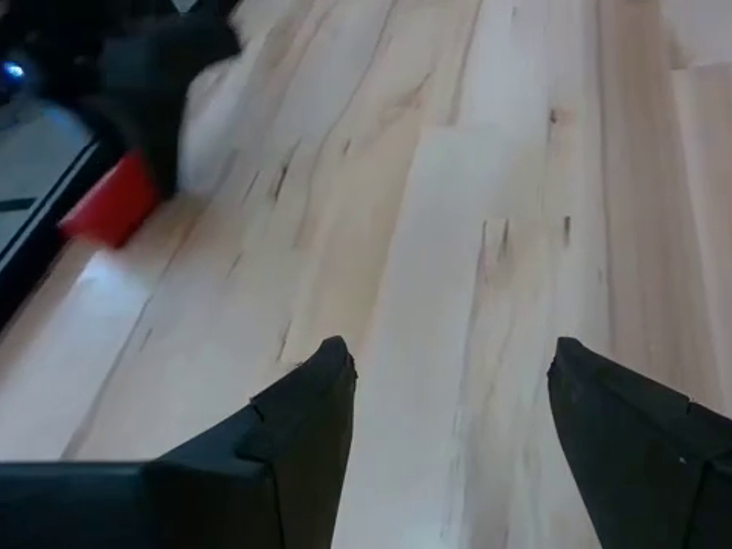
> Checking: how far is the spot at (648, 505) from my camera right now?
around 6.6 cm
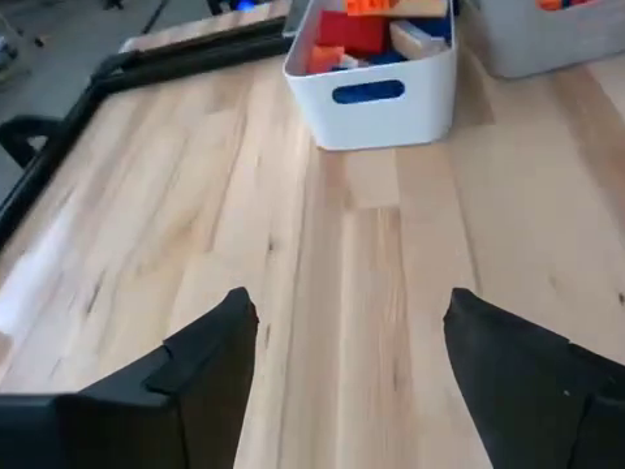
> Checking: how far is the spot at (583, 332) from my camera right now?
around 23.3 cm
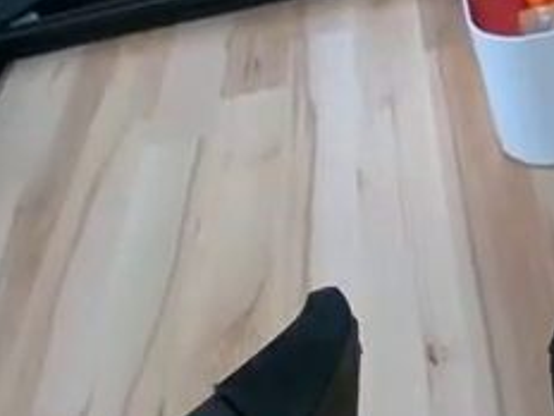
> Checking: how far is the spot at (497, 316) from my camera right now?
around 31.8 cm
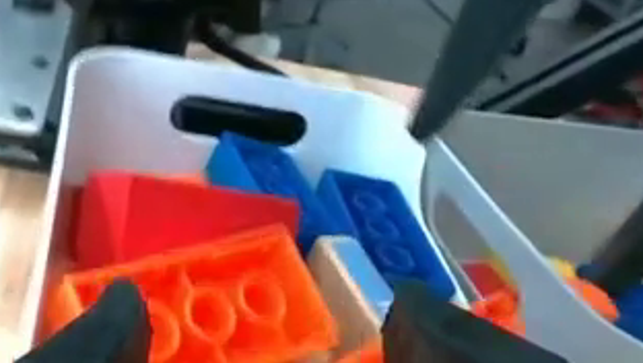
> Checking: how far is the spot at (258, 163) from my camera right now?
around 25.7 cm
